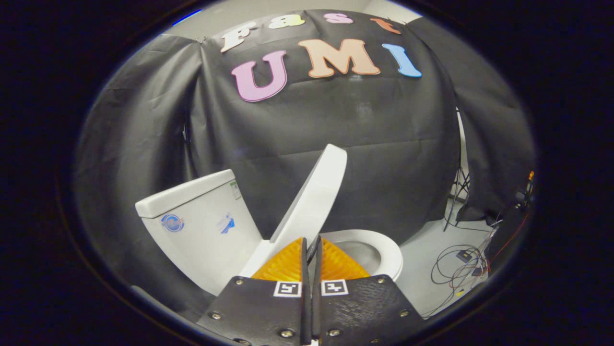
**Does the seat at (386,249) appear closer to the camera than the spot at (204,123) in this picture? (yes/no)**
Yes.

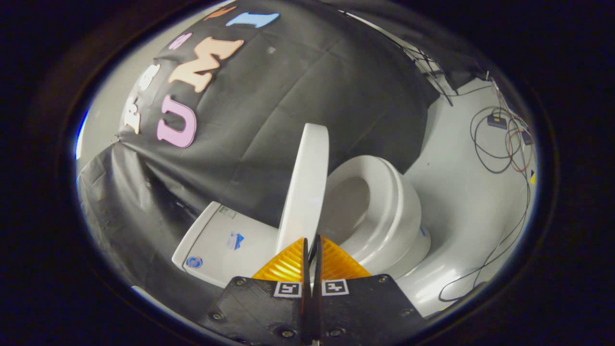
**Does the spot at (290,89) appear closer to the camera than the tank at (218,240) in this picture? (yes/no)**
No.

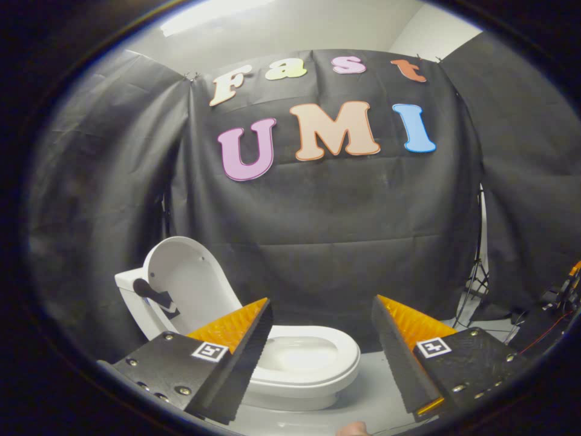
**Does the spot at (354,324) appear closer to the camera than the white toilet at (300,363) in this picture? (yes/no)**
No.

